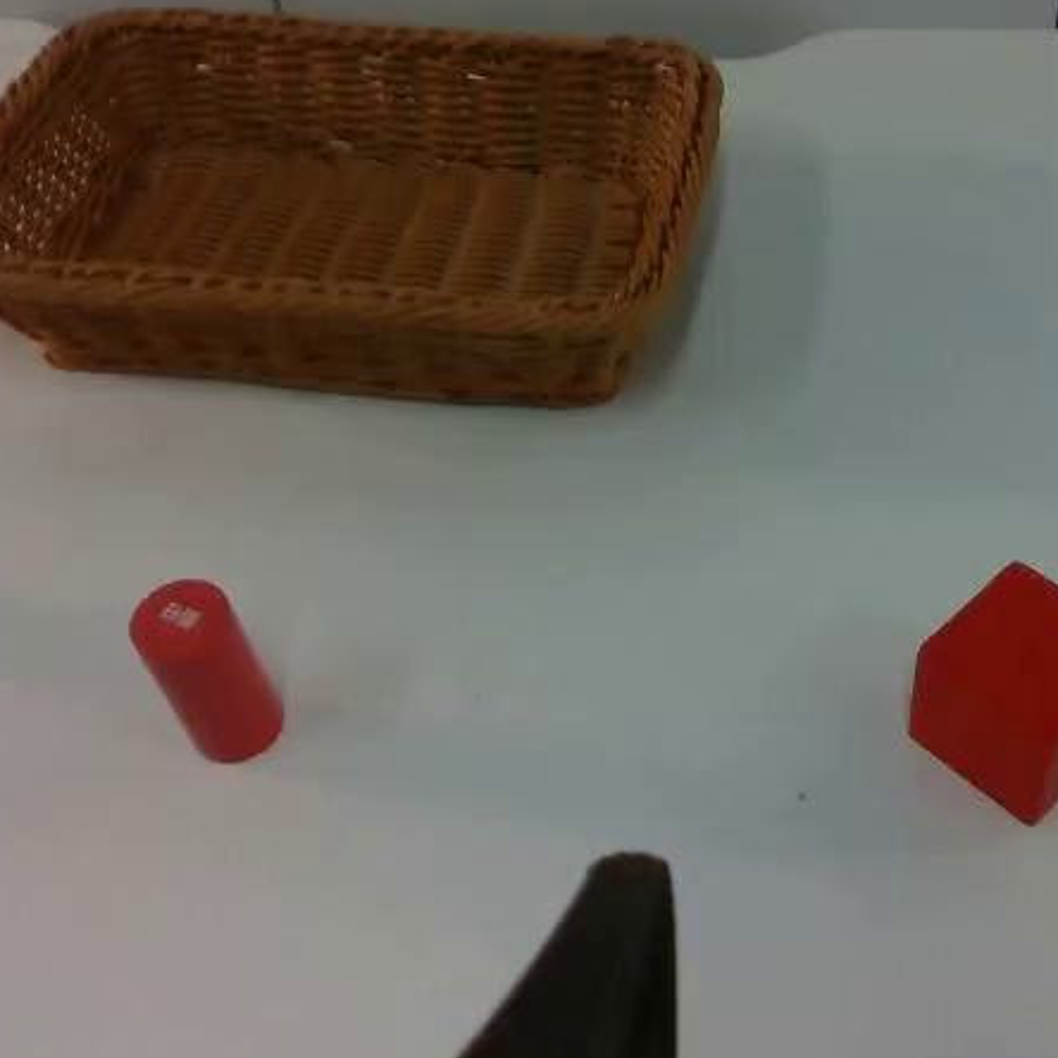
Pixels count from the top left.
The real-world width of the red cylinder is close to three centimetres.
Between the basket at (346, 201) and the red cylinder at (206, 668), the distance is thirty centimetres.
The basket has a depth from the camera of sixty-six centimetres.
